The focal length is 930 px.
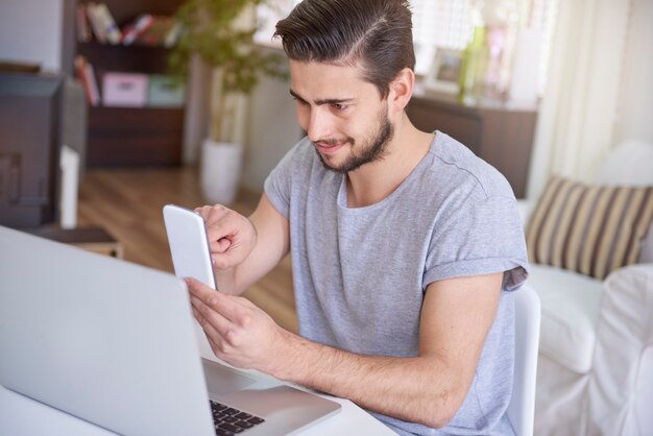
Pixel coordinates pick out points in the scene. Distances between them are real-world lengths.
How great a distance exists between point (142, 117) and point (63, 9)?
896mm

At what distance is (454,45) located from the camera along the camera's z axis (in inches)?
176

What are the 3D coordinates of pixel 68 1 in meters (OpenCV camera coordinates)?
(-1.50, -1.26, 5.43)

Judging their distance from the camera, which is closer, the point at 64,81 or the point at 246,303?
the point at 246,303

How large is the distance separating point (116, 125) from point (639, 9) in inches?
141

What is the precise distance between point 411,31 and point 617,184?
180 cm

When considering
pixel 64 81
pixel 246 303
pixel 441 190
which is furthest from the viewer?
pixel 64 81

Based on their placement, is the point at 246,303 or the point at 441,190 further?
the point at 441,190

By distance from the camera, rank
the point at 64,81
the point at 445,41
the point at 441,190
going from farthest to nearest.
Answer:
the point at 445,41, the point at 64,81, the point at 441,190

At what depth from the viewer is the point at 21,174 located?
3.42 meters

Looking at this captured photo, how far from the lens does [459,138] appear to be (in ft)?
11.8

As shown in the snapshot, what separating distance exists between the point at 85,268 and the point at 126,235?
3570 mm

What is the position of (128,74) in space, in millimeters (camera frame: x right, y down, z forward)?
(-1249, -906, 5895)

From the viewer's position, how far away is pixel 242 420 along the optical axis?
1162 millimetres

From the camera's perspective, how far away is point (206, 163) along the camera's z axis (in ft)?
17.6

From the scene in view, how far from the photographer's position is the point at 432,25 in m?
4.62

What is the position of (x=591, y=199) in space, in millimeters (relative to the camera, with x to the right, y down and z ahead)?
(858, -59, 3016)

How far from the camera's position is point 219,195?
5355 millimetres

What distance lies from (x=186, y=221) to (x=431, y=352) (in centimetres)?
39

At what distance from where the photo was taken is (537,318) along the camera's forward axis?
4.70 feet

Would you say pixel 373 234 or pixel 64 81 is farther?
pixel 64 81

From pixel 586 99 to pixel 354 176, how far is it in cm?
221

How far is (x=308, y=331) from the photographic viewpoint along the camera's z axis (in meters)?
1.64
